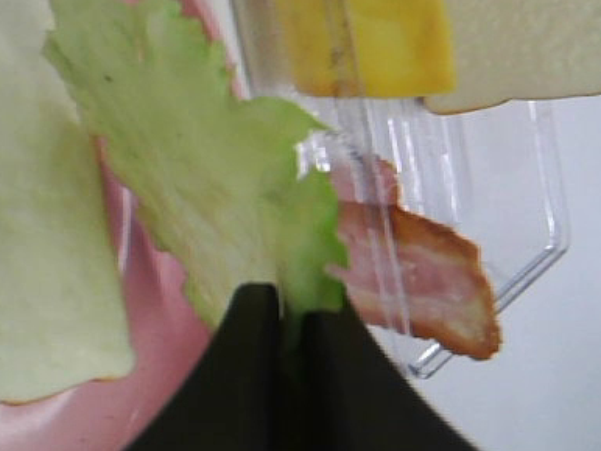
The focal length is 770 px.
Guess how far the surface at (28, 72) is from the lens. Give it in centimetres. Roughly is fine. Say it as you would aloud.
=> eighteen centimetres
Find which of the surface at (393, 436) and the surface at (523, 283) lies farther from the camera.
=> the surface at (523, 283)
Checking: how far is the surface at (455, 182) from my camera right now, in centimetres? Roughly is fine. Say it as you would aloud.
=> thirty-seven centimetres
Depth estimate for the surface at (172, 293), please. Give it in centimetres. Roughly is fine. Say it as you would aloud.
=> twenty-three centimetres
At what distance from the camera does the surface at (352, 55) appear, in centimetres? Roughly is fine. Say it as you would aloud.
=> twenty-three centimetres
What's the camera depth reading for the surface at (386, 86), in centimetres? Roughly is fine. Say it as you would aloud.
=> twenty-three centimetres
